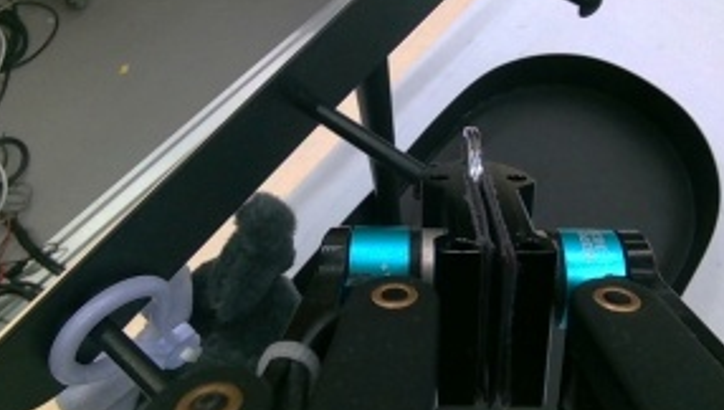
In the comparison between the grey plush toy near 251,259 and pixel 56,320, the closer to the camera is pixel 56,320.
Comparing pixel 535,36 and pixel 59,198, the more distant object is pixel 59,198.
Between the grey plush toy near 251,259 and pixel 56,320, the distance is 2.2 inches.
The estimated depth of pixel 254,330 from the camera is 6.7 inches.
Pixel 89,89 lies at roughly 48.6 inches from the camera.
A string stretched from pixel 229,51 to pixel 234,54 would measure 0.5 inches.
